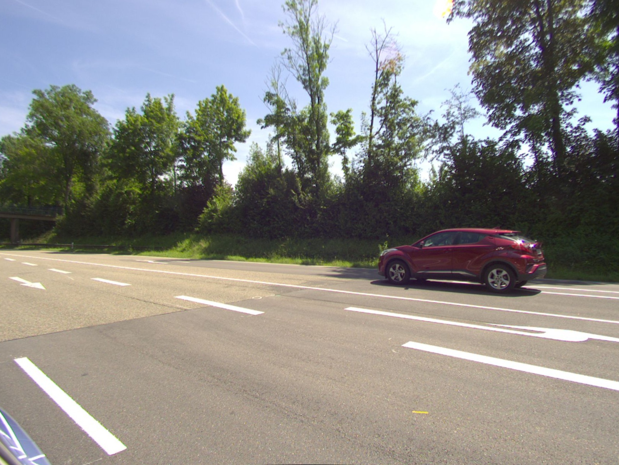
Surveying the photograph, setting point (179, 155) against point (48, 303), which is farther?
point (179, 155)

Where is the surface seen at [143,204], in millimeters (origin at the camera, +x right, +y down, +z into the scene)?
(-16860, -2763, 39241)

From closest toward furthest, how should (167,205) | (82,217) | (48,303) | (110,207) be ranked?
(48,303) < (167,205) < (110,207) < (82,217)

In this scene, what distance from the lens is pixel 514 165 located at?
1920 centimetres

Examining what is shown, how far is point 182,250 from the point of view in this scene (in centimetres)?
3252

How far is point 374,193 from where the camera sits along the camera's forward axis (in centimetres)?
2292

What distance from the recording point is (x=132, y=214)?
140 ft

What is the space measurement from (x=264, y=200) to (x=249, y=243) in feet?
10.9

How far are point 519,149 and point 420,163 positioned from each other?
485 centimetres

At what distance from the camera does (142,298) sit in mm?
9084

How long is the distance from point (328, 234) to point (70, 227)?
145 ft

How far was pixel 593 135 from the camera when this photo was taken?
59.7 ft

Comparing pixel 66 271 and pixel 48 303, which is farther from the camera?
pixel 66 271

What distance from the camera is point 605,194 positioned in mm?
15661

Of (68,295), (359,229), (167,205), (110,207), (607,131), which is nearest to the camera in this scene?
(68,295)

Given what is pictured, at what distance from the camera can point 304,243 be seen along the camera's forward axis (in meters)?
24.7

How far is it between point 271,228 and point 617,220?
19.5 metres

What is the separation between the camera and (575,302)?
25.6ft

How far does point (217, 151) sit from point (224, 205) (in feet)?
19.3

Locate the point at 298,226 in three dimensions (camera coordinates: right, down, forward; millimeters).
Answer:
(-738, -416, 26069)

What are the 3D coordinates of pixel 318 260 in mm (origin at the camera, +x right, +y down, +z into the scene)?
(463, 1426, 20238)

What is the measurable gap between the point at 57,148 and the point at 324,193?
4946 centimetres
